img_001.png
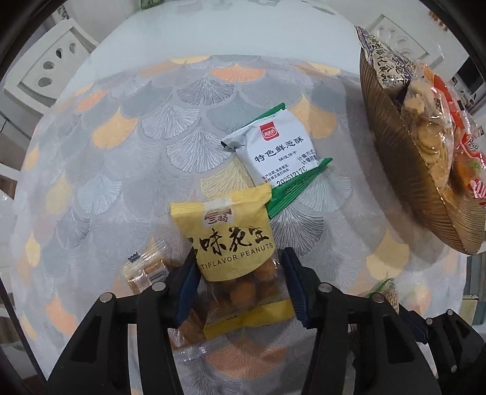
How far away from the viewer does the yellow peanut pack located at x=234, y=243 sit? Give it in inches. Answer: 3.9 inches
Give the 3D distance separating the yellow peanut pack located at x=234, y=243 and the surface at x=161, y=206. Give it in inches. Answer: 2.5 inches
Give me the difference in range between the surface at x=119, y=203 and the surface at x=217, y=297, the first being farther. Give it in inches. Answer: 0.9 inches
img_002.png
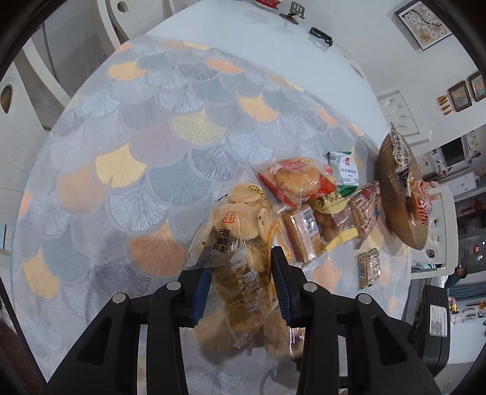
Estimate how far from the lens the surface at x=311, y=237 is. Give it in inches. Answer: 7.3 inches
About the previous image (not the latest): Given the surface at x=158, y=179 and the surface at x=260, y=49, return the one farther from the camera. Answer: the surface at x=260, y=49
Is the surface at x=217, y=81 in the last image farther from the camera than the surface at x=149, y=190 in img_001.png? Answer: yes
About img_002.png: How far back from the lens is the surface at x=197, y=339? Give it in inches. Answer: 5.1 inches
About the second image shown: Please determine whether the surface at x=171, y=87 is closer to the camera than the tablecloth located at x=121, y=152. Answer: no
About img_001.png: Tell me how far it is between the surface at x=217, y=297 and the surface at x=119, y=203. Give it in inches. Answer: 4.0 inches
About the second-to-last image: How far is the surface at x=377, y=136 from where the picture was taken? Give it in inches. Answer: 4.8 inches
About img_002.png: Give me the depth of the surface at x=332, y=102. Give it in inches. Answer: 12.7 inches
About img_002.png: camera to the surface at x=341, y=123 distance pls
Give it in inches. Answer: 11.6 inches
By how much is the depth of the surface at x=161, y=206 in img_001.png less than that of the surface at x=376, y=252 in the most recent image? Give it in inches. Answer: 4.0 inches
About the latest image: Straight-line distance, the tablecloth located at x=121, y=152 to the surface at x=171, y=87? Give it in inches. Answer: 3.9 inches
